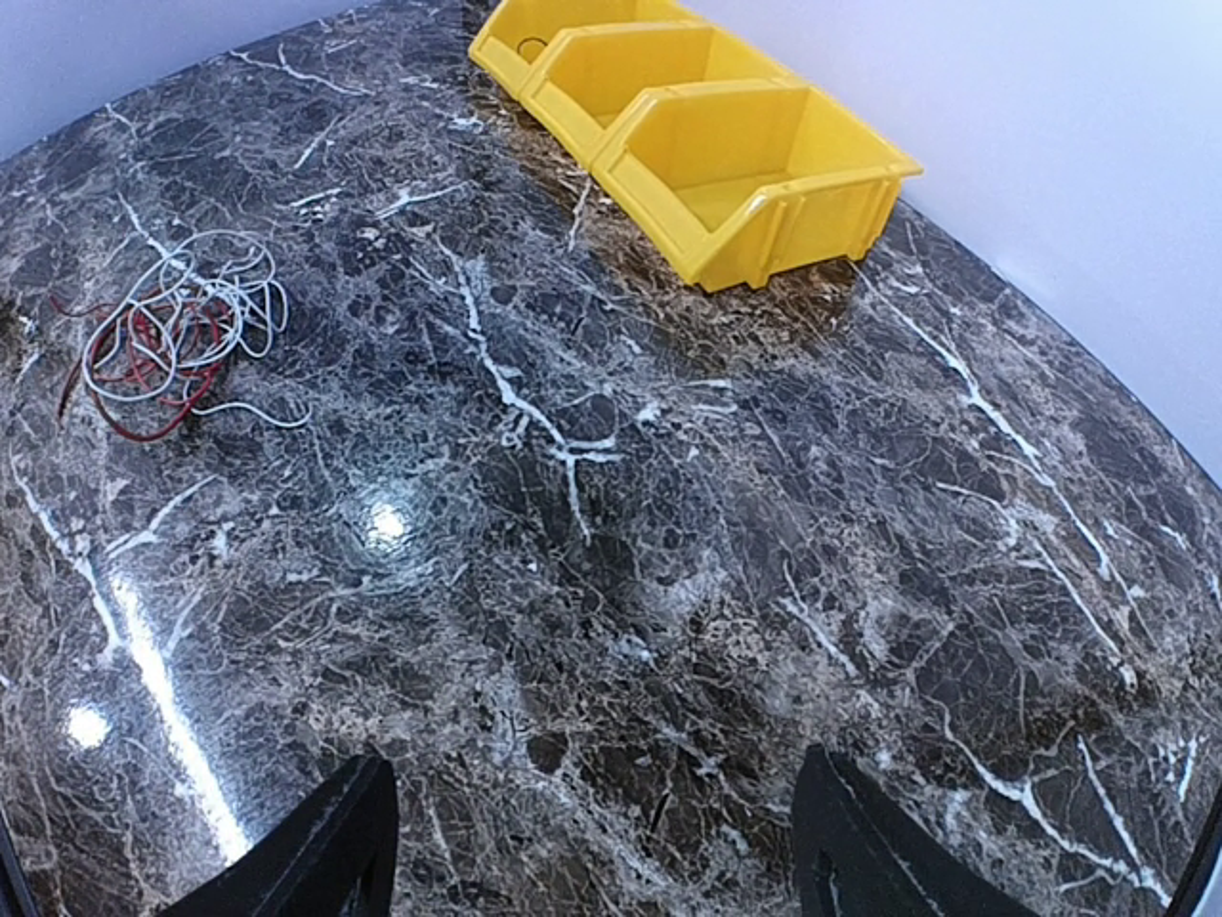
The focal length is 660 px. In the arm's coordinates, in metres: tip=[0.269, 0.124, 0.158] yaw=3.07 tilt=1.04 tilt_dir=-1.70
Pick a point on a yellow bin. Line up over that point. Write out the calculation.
Yellow bin: pixel (736, 144)
Going straight down, the gripper lands at: (558, 824)
Offset right in the image: about 0.110 m
Offset up in the image: about 0.411 m
Image right, in the arm's axes = (cos(yaw), sin(yaw)) = (cos(3.07), sin(3.07)) = (-0.997, 0.072)
Image up, in the arm's axes = (-sin(yaw), cos(yaw)) = (-0.072, -0.997)
Move = offset right * image right + offset up * image up = 0.110 * (-0.997, 0.072) + 0.411 * (-0.072, -0.997) = (-0.139, -0.402) m
New position = tip + move = (0.269, 0.124) + (-0.139, -0.402) = (0.130, -0.278) m
Distance to move = sqrt((-0.139)^2 + (-0.402)^2) = 0.425 m
Lined up to begin with (within 0.02 m)? 0.425 >= 0.02, so no
